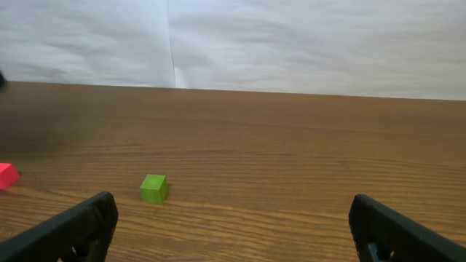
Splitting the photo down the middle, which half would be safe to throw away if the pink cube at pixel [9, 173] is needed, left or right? Right.
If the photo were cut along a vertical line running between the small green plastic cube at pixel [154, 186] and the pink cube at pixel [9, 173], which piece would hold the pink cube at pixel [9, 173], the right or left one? Left.
